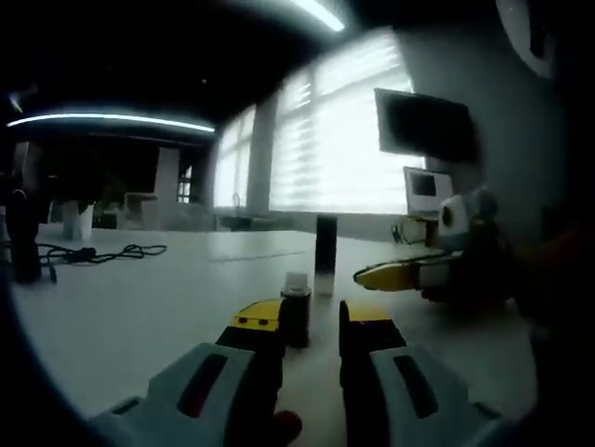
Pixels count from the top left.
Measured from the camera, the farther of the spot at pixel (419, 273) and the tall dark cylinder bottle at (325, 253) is the tall dark cylinder bottle at (325, 253).
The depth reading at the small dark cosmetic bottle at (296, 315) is 149 millimeters.
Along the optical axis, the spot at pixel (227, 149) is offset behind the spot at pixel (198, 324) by 3407 millimeters.
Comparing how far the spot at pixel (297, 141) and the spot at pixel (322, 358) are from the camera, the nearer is the spot at pixel (322, 358).
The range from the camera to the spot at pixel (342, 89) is 1608 millimeters.
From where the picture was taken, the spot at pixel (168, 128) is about 3438 millimeters away.
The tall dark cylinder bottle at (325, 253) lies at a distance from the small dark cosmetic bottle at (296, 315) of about 135 millimeters.
